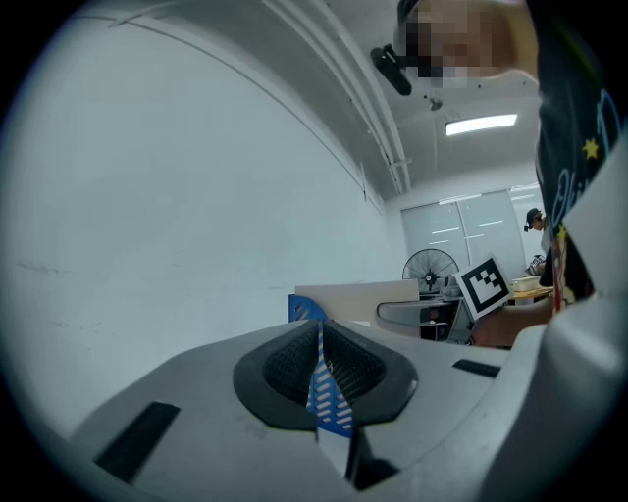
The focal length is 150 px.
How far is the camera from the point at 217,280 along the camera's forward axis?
40.7 centimetres

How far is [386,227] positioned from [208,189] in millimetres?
2725

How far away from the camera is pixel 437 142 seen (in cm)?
207.6

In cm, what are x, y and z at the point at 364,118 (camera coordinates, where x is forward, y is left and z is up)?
(124.2, -52.8, 142.9)

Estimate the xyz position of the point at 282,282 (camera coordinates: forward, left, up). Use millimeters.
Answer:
(612, 141, -138)

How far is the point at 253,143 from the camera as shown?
1.803 feet

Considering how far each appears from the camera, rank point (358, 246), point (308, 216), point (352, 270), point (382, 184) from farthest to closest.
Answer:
point (382, 184) → point (358, 246) → point (352, 270) → point (308, 216)

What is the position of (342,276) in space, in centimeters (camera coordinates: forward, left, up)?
(104.0, -19.6, -19.1)

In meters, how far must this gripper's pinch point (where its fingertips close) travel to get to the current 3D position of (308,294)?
0.182

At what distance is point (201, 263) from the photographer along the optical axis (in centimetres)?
37.5

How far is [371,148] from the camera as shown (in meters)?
2.440

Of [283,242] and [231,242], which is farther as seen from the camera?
[283,242]

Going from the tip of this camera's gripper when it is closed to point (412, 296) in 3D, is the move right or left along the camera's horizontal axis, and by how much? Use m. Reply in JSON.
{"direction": "right", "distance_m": 0.144}

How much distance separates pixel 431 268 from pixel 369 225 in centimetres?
112.2

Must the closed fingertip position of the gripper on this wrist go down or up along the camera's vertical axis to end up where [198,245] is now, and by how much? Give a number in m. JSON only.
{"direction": "up", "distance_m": 0.068}

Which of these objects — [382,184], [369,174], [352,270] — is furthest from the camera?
[382,184]

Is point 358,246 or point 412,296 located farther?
point 358,246

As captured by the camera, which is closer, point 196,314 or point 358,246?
point 196,314

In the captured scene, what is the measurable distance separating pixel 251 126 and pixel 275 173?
25.5 cm

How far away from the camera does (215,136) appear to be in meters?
0.409

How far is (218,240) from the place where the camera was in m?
0.424

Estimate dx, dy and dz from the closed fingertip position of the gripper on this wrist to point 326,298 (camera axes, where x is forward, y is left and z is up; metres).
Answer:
(0.159, -0.012, -0.037)

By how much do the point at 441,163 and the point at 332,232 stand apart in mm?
3185

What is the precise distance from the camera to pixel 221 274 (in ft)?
1.377

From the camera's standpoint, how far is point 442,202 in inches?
88.25

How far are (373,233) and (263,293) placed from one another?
162.9 cm

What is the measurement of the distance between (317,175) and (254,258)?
0.722 m
